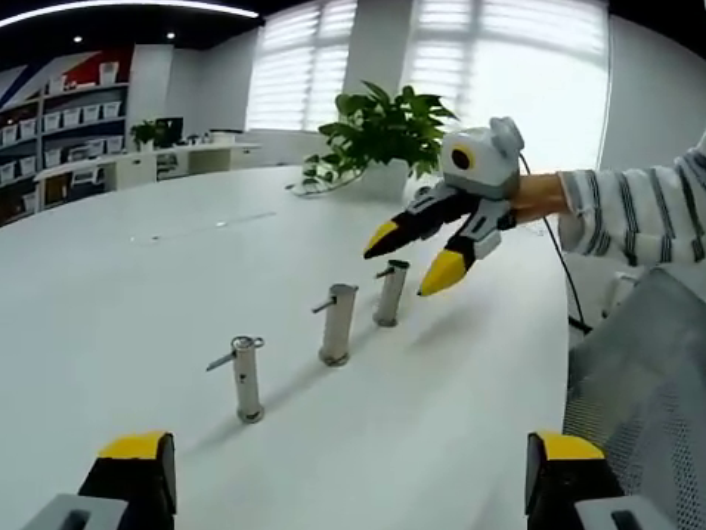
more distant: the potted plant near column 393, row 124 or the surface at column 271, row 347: the potted plant near column 393, row 124
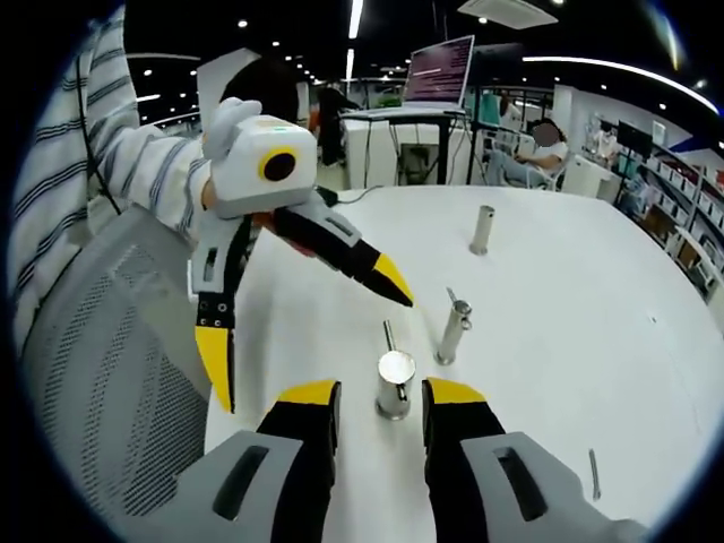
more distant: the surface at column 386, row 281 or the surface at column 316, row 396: the surface at column 386, row 281
